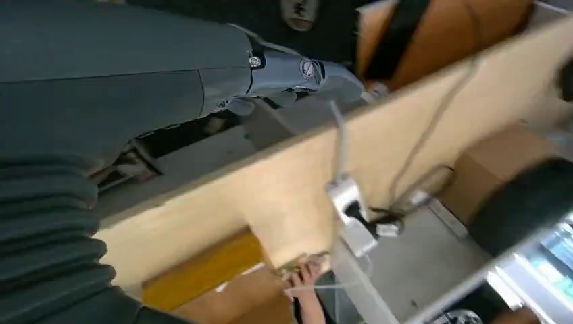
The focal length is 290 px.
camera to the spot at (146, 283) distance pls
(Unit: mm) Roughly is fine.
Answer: 485
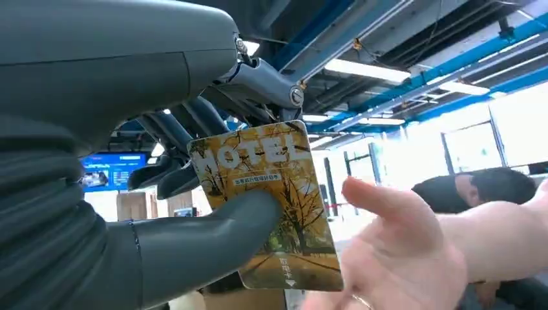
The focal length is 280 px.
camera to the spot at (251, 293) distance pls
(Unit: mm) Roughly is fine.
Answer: 743
